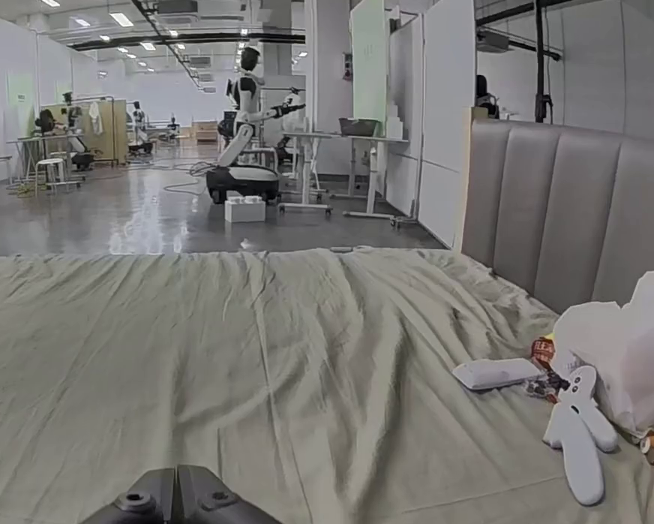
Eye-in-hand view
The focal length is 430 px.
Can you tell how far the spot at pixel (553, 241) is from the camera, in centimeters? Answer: Approximately 80.1cm.
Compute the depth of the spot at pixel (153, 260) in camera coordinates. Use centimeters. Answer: Approximately 91.3cm.
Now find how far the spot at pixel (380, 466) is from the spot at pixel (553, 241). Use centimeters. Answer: Approximately 61.4cm.
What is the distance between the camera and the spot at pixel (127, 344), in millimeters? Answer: Approximately 551mm.
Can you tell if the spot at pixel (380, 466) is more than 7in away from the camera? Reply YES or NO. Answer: YES.
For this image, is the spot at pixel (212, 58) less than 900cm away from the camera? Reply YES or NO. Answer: YES.
